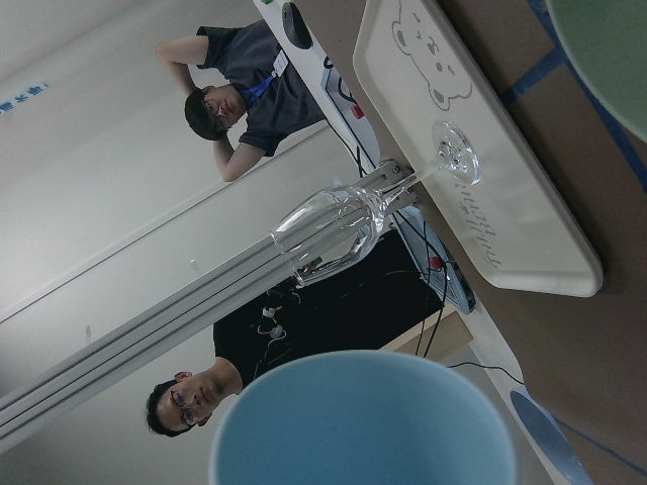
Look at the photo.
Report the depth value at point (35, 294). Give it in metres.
2.472m
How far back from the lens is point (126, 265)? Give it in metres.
2.496m
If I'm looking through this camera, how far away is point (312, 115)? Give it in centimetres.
176.8cm
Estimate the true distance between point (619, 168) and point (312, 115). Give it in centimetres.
157.2cm
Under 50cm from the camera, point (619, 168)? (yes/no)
yes
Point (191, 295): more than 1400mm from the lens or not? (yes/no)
no
